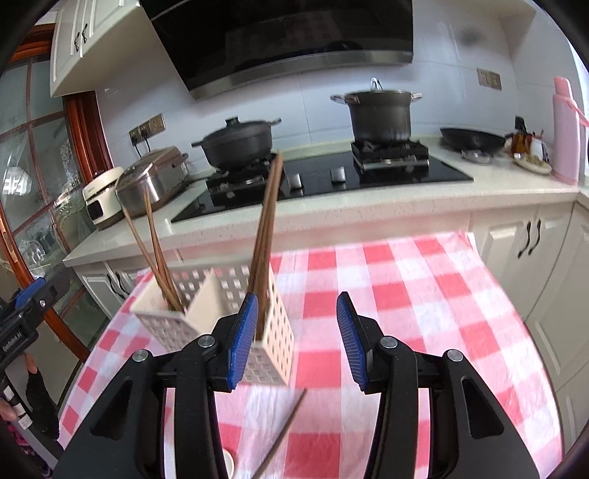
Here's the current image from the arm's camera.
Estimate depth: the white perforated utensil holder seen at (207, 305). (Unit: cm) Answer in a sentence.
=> I'd say 22 cm.
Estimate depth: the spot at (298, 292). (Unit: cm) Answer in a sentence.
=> I'd say 38 cm.
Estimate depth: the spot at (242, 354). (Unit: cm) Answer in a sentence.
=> I'd say 8 cm.
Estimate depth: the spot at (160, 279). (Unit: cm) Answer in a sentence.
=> I'd say 24 cm.
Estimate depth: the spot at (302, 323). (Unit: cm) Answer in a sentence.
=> I'd say 32 cm.
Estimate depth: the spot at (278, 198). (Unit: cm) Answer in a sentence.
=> I'd say 51 cm.
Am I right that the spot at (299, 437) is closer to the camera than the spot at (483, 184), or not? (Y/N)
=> Y
